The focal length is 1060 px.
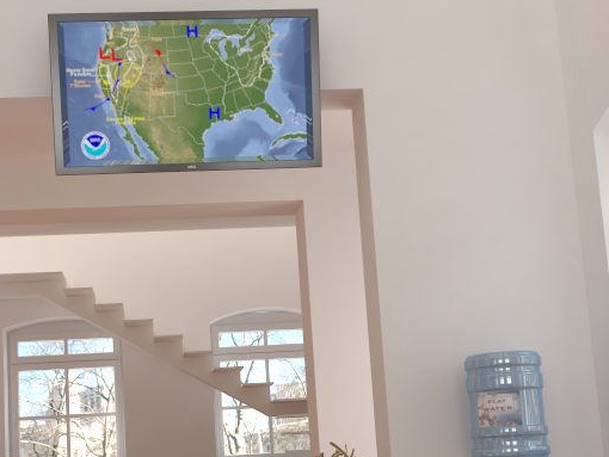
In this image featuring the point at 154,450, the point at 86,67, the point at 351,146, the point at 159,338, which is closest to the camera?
the point at 86,67

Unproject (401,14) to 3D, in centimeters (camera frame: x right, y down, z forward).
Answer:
(53, -117, 594)

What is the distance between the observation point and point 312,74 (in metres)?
5.59

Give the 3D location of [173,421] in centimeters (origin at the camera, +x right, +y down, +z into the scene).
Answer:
(-144, 214, 1154)

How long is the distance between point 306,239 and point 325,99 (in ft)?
7.59

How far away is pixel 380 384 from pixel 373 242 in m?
0.76

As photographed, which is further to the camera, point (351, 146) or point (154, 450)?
point (154, 450)

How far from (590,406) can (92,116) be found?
300 centimetres

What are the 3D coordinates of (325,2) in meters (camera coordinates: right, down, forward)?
(0.11, -1.23, 5.89)

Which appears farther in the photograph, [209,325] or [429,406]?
[209,325]

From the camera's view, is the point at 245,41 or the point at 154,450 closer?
the point at 245,41

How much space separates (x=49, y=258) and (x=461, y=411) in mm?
7282

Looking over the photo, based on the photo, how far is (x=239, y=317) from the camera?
1224 centimetres

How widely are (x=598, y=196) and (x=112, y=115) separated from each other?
99.7 inches

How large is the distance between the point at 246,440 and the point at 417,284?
8.53 meters

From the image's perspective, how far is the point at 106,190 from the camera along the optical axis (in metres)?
8.00

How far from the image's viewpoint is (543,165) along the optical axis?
5853 millimetres

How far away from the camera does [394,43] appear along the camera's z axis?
5894 millimetres

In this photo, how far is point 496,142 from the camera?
19.2 feet

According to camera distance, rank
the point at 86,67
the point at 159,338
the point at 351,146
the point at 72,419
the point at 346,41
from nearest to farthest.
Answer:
the point at 86,67, the point at 346,41, the point at 351,146, the point at 159,338, the point at 72,419

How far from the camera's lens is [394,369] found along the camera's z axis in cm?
550

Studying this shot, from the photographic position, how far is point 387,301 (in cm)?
557

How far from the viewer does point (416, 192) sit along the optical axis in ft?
18.8
